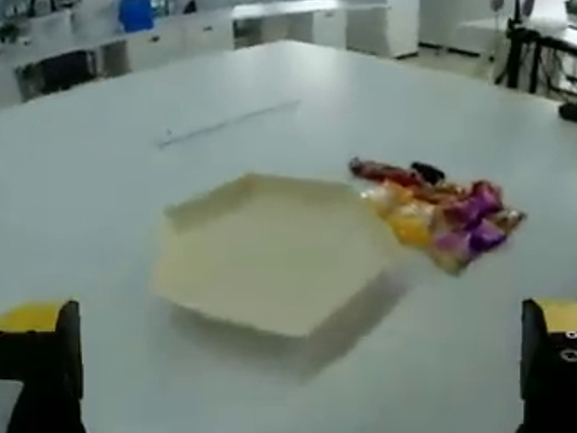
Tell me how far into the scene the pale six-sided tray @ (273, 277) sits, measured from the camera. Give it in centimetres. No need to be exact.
approx. 32 centimetres
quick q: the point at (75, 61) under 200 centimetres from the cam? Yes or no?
no
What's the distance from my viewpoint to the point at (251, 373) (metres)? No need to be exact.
approx. 0.25 metres
